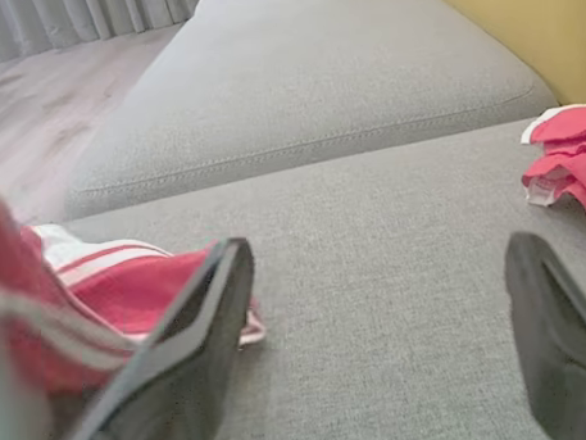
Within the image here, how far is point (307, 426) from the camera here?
0.24 m

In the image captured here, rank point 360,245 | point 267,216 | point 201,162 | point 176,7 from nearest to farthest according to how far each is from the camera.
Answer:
1. point 360,245
2. point 267,216
3. point 201,162
4. point 176,7

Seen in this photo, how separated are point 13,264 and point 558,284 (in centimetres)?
15.3

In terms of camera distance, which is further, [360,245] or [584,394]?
[360,245]

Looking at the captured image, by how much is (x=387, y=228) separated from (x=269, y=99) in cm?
38.4

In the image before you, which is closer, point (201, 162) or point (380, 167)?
point (380, 167)

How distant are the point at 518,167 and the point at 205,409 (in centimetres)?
33.7

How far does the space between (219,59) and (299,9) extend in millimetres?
264

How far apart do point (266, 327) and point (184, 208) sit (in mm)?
181

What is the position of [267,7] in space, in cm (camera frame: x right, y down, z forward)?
(-4.6, -39.7, 118.0)

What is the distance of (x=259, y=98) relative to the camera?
2.317 ft

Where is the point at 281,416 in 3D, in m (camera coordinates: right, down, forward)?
(-0.004, 0.075, 0.247)

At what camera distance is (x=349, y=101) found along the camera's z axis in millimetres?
658

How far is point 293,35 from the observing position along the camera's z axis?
0.92 metres

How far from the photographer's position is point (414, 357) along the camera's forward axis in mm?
256

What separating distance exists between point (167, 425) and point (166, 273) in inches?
9.12

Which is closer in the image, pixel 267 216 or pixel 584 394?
pixel 584 394

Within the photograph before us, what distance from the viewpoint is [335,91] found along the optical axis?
0.68 metres

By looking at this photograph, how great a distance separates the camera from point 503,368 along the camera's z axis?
239 millimetres

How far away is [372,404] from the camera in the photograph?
0.24m

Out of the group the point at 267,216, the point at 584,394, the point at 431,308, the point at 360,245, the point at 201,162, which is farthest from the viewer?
the point at 201,162

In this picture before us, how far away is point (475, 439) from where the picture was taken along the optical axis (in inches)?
8.53

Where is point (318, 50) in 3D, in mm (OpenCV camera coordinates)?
(34, -218, 809)
